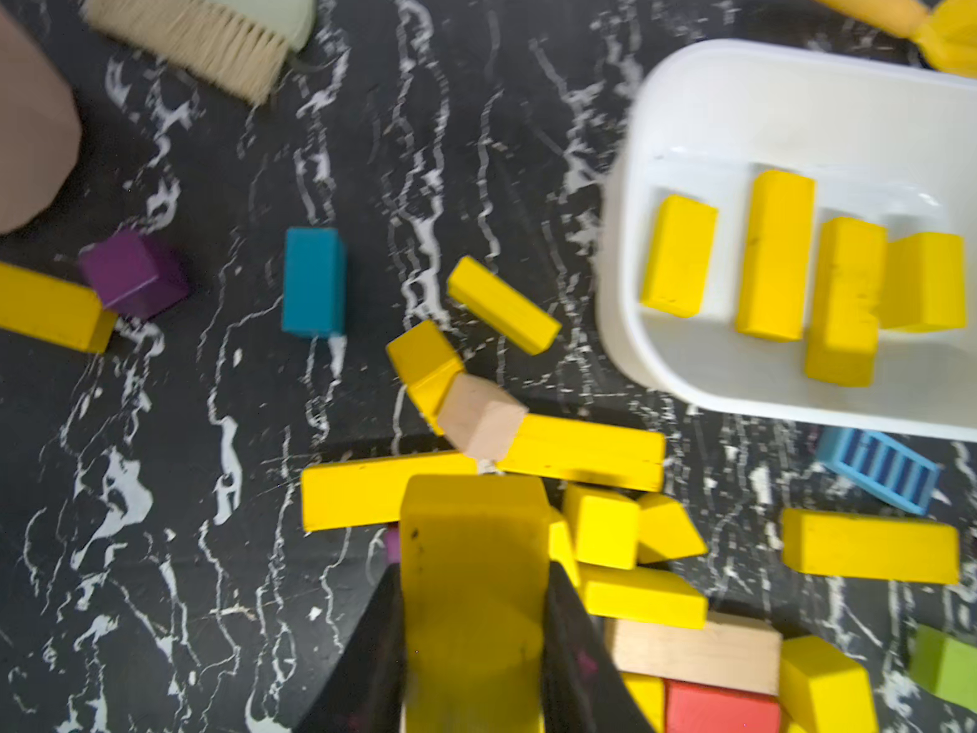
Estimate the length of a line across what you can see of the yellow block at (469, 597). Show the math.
Actual span ≈ 2.7 cm
Edges: (403, 597), (545, 597)
Span in pixels = 545 - 403 = 142 px
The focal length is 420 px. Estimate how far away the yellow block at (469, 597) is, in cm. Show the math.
Distance from the camera = focal length · actual span / span in pixels = 420 · 2.7 / 142 = 8.0 cm
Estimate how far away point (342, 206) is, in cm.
24.3
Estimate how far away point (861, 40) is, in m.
0.276
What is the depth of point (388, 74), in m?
0.253
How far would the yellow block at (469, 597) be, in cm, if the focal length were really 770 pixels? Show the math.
Distance from the camera = focal length · actual span / span in pixels = 770 · 2.7 / 142 = 14.6 cm
